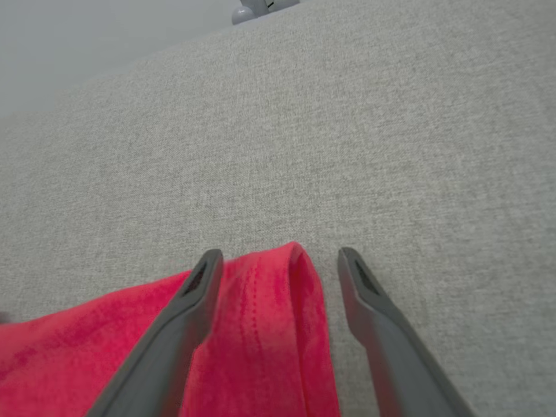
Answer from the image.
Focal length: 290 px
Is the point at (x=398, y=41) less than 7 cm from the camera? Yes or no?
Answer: No
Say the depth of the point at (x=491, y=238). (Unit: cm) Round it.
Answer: Around 10 cm
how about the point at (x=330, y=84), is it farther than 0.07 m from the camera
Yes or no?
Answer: Yes
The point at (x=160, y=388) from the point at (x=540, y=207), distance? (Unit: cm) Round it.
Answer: Around 13 cm
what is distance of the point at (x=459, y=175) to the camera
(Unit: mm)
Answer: Around 112 mm
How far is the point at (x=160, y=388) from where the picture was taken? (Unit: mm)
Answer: Around 56 mm
